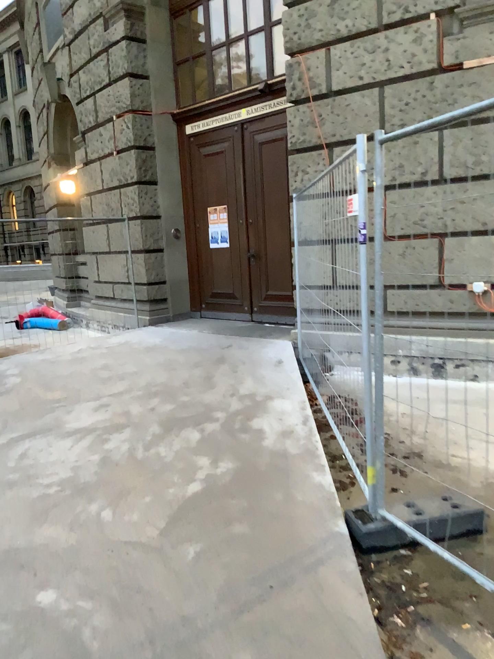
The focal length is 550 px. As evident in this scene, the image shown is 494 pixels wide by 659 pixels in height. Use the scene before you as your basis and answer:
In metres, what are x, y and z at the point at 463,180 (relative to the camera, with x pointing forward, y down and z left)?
(2.05, -0.53, -0.82)

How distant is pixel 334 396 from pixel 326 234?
3.62 ft

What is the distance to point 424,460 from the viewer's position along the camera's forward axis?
11.8 feet

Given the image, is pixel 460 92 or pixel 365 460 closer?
pixel 460 92

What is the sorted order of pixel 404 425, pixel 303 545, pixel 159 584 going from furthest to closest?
1. pixel 404 425
2. pixel 303 545
3. pixel 159 584

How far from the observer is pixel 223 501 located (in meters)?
2.97

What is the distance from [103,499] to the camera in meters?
3.08

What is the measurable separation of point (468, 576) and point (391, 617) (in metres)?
0.42

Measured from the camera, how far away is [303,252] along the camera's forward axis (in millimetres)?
3846

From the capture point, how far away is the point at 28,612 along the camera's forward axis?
7.16 feet

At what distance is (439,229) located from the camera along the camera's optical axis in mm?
2180

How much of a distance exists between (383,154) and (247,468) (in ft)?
6.50

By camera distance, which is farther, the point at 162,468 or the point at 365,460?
the point at 162,468

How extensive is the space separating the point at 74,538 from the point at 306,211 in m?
2.39

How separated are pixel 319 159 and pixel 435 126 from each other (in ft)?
3.89

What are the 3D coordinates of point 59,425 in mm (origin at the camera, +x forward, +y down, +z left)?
(4238, 795, 1449)

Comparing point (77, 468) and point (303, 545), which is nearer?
point (303, 545)

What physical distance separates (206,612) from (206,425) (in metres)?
1.97

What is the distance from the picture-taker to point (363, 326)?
2.62 metres

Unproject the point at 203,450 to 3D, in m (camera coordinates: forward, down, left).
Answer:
(3.64, 0.86, 0.28)

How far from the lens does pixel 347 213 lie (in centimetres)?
302

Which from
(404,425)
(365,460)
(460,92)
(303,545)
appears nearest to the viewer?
(460,92)

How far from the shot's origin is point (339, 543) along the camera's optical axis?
2.57m
